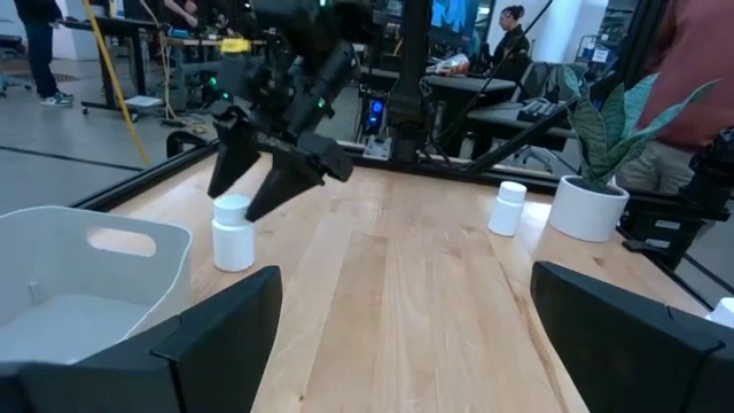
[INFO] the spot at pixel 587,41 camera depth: 3783 millimeters
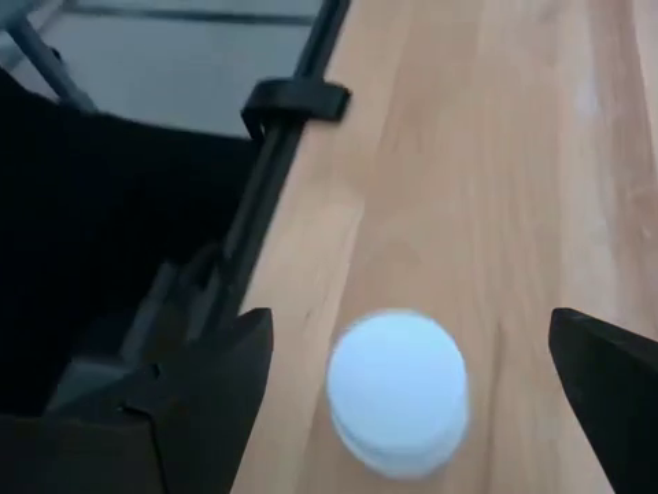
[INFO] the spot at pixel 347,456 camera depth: 167 millimeters
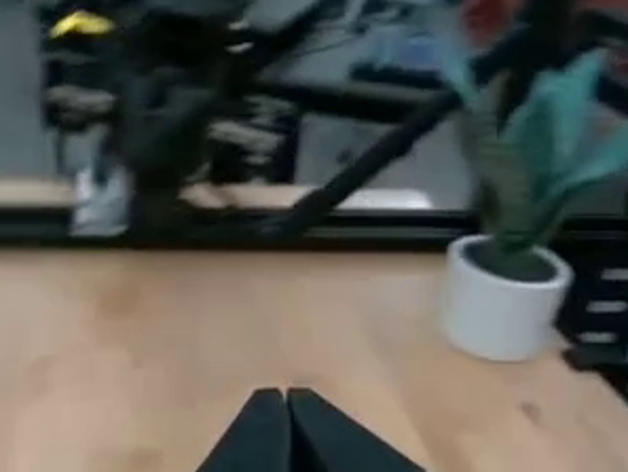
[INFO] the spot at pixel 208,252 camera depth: 722 millimeters
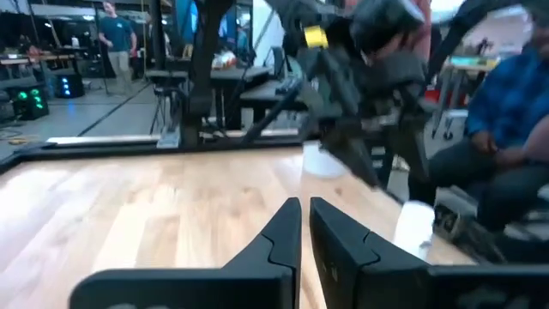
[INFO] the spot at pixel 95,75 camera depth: 4537 millimeters
